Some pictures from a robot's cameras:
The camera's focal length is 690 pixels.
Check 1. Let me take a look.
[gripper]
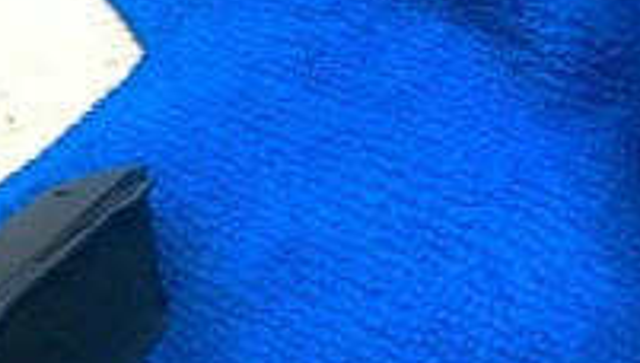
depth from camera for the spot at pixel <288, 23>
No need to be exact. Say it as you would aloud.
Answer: ten centimetres
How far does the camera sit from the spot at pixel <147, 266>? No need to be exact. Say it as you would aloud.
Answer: nine centimetres
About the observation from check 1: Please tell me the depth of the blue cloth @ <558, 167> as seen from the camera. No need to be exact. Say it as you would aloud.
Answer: nine centimetres
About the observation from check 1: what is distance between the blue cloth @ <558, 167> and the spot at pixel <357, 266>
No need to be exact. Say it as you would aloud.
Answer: three centimetres
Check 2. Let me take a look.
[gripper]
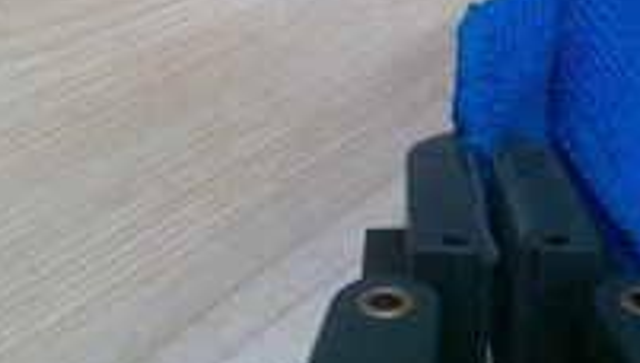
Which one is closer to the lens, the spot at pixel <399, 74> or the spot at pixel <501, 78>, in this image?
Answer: the spot at pixel <501, 78>
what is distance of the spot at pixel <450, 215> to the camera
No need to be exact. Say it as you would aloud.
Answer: eight centimetres
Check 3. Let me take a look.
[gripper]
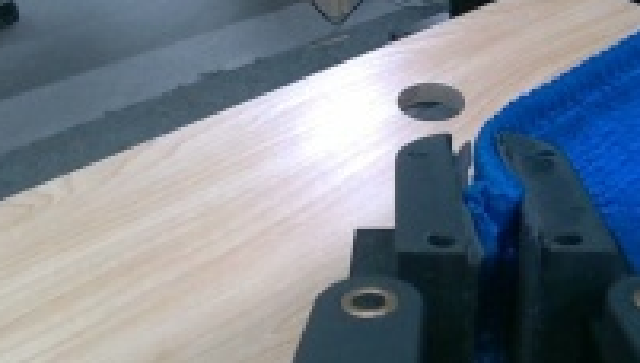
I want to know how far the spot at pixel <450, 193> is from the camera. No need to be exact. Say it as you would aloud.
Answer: nine centimetres
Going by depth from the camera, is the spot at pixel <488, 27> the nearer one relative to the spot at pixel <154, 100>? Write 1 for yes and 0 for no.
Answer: 1
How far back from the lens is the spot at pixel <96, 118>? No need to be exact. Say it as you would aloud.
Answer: one hundred fifty-two centimetres
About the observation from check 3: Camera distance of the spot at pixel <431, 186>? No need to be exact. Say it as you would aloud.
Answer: ten centimetres
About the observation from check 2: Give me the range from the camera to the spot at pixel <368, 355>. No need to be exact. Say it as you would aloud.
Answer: six centimetres
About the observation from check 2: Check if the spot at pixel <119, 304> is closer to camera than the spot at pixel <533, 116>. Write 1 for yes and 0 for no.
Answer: 0
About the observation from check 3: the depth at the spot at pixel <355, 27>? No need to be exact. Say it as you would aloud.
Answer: one hundred seventy-five centimetres
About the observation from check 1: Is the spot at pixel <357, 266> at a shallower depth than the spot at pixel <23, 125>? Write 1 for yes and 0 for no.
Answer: 1
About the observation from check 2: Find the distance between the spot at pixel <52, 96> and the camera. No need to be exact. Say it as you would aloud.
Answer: seventeen centimetres
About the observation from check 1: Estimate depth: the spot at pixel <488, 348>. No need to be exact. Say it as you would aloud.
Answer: eight centimetres
